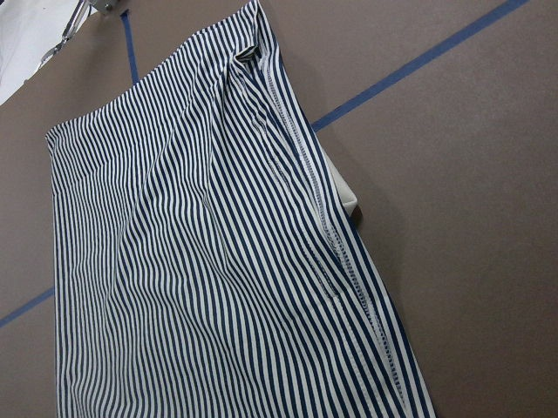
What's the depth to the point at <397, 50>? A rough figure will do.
roughly 326 millimetres

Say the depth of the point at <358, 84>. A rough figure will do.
roughly 335 millimetres

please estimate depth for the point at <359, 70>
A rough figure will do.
roughly 338 millimetres

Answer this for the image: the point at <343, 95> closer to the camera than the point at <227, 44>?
yes

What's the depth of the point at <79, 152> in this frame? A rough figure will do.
roughly 503 millimetres

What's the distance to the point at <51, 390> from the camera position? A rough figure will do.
roughly 406 millimetres

